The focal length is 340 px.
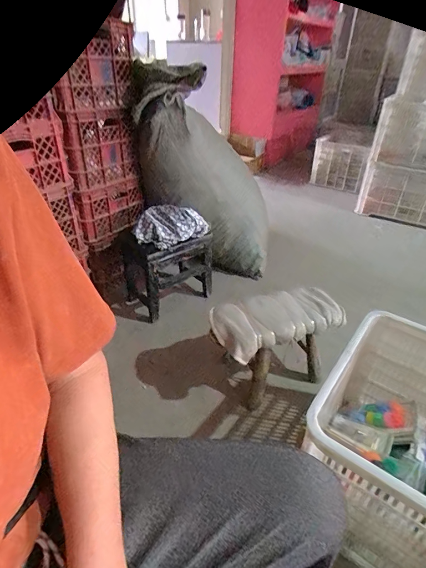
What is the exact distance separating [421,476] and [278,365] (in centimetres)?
51.6

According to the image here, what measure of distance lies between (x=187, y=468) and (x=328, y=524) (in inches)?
6.27

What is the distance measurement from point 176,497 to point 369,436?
0.580 meters

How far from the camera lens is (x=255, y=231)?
151.9cm

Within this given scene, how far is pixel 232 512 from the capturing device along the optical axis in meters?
0.354

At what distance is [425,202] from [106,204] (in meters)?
1.753

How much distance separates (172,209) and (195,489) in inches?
38.88

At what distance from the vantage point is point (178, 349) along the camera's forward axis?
114.0cm

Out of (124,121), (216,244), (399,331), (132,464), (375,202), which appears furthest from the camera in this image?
(375,202)

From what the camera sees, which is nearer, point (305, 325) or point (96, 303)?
point (96, 303)

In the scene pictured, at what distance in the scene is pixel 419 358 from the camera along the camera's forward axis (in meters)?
0.819

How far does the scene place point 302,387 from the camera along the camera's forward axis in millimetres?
1074

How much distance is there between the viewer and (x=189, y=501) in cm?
36.1

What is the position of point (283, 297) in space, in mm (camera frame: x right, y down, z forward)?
(209, 39, 1006)

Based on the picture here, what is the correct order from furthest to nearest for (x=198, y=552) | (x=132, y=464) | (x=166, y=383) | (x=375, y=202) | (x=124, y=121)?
(x=375, y=202), (x=124, y=121), (x=166, y=383), (x=132, y=464), (x=198, y=552)

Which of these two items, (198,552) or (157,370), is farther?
(157,370)

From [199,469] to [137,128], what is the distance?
3.701 feet

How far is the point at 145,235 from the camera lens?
1179 mm

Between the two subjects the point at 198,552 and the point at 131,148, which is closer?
the point at 198,552

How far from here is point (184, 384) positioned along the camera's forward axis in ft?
3.394

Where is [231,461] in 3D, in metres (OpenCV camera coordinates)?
(0.021, 0.204, 0.391)

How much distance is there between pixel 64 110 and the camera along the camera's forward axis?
3.298 feet

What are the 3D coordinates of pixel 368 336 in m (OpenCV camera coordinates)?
(0.405, 0.136, 0.887)
